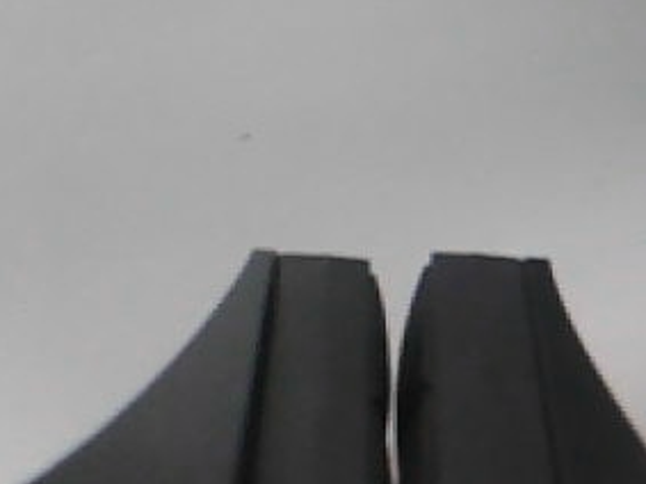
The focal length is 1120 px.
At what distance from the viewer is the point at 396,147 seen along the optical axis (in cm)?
123.3

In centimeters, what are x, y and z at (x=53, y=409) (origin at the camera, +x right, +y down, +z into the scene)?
(-24.6, 15.1, 107.9)

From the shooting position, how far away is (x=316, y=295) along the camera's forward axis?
11.0 centimetres

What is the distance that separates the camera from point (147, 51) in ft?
4.243

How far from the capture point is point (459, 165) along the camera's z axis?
121.1 cm

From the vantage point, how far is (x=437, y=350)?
0.101 metres

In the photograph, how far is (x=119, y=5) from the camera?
52.02 inches

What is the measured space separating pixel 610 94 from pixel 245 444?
1224mm

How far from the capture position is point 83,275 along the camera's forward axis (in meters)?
1.162

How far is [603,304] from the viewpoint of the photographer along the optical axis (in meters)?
1.107

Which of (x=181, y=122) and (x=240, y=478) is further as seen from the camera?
(x=181, y=122)

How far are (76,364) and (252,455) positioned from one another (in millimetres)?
1045

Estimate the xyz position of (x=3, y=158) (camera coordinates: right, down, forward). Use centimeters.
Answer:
(-34.0, -9.0, 121.8)

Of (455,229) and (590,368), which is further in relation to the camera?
(455,229)

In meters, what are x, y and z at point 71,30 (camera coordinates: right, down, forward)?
(-0.292, -0.245, 1.303)

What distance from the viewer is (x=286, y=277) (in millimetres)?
114

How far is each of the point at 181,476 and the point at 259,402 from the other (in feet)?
0.041

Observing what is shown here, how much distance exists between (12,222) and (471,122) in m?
0.502

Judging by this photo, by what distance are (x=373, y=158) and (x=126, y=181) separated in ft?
0.869

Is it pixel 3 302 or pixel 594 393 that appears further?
pixel 3 302

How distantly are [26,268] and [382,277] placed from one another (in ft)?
1.166
